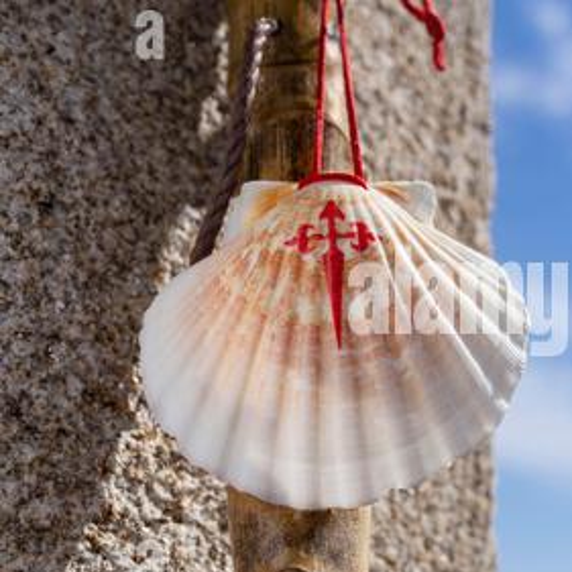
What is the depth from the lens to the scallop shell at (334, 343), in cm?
58.6
